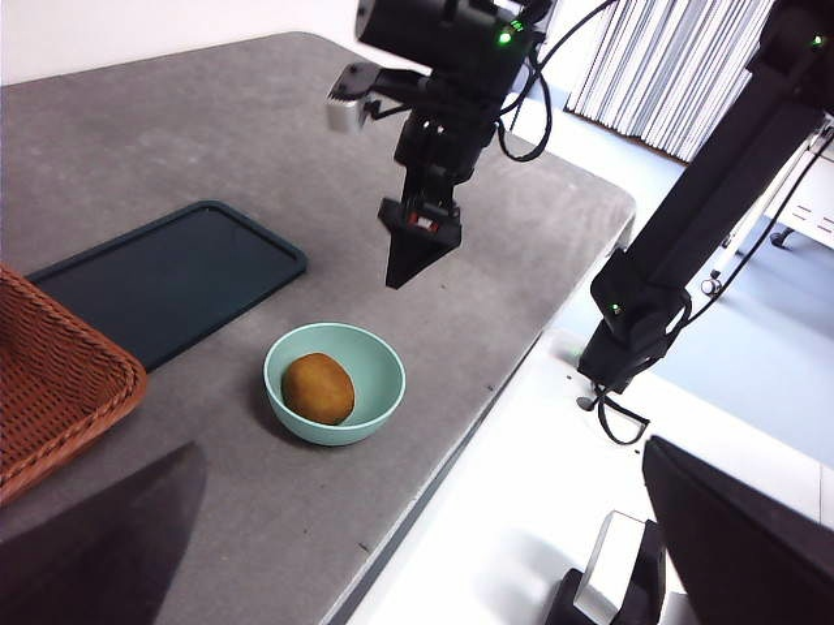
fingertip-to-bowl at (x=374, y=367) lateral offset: 50 millimetres left
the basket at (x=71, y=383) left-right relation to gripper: left
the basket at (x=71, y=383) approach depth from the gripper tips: 313 millimetres
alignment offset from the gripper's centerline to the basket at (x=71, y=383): 281 millimetres left; 145 millimetres down
